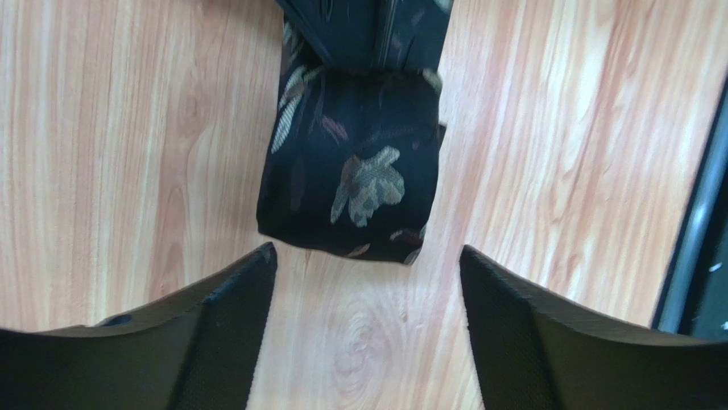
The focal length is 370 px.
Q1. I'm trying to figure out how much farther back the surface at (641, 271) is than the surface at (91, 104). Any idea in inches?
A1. 1.7 inches.

